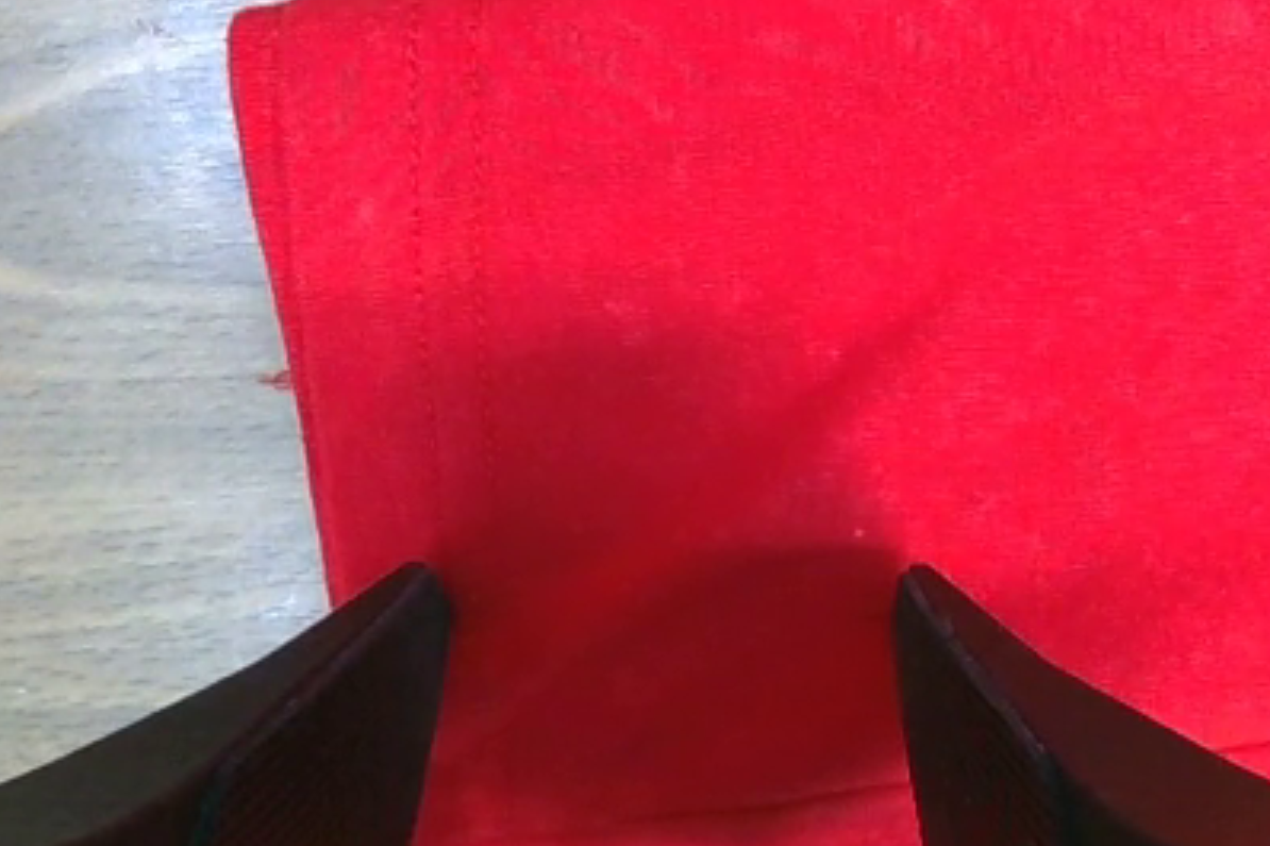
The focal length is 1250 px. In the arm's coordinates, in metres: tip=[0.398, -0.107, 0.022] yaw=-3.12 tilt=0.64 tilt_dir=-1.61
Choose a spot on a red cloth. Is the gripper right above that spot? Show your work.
Red cloth: pixel (1239, 301)
Where the gripper would land: (660, 591)
Error right in the image ≈ 0.067 m
Error up in the image ≈ 0.035 m
Image right, in the arm's axes = (cos(yaw), sin(yaw)) = (cos(-3.12), sin(-3.12)) = (-1.000, -0.022)
Image up, in the arm's axes = (-sin(yaw), cos(yaw)) = (0.022, -1.000)
Move = error right × image right + error up × image up = 0.067 × (-1.000, -0.022) + 0.035 × (0.022, -1.000) = (-0.066, -0.036) m
Target = tip + move = (0.398, -0.107) + (-0.066, -0.036) = (0.332, -0.143) m
Distance to move = √((-0.066)² + (-0.036)²) = 0.075 m
Lined up (within 0.02 m)? 0.075 ≥ 0.02, so no
